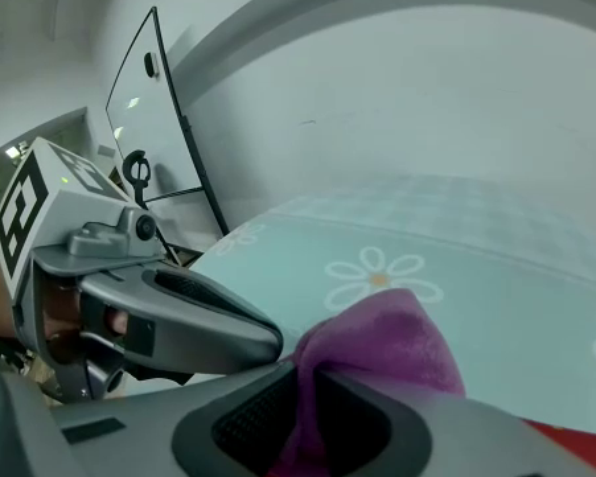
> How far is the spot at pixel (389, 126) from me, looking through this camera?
60.0 centimeters
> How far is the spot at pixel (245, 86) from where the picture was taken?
79.7 centimeters
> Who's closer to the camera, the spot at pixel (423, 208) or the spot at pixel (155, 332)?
the spot at pixel (155, 332)
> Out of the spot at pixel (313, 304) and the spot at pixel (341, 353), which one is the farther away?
the spot at pixel (313, 304)
